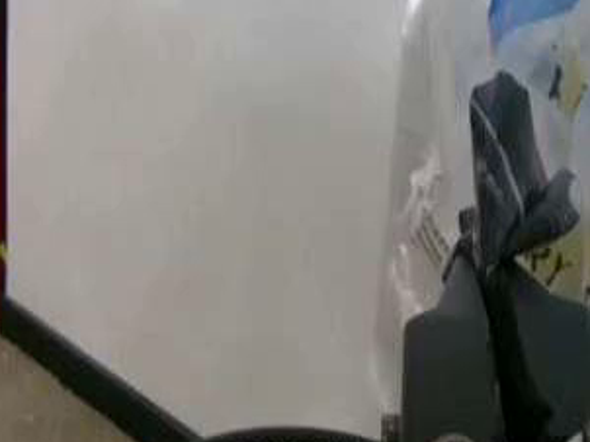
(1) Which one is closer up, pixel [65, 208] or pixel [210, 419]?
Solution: Pixel [210, 419]
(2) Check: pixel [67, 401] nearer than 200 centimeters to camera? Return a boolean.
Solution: True
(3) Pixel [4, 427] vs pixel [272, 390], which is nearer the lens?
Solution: Pixel [272, 390]
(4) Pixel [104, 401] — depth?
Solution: 87.4 centimeters
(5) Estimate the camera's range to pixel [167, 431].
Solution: 80.5 centimeters
